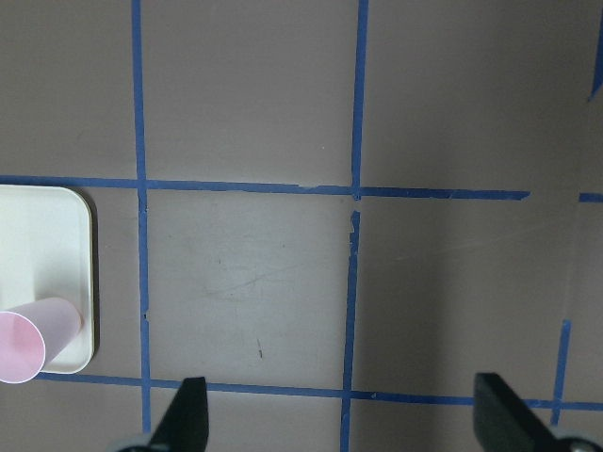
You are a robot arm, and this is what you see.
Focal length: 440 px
- distance from camera to point (241, 115): 473mm
- viewer distance to point (499, 25): 444mm
- sensor-to-point (495, 224) distance: 475mm
- camera range to point (21, 320): 451mm
- real distance point (79, 233) to point (21, 320): 109mm
- direct distance point (499, 25)–point (92, 221): 487mm
- measured distance point (495, 224) to point (241, 115): 299mm
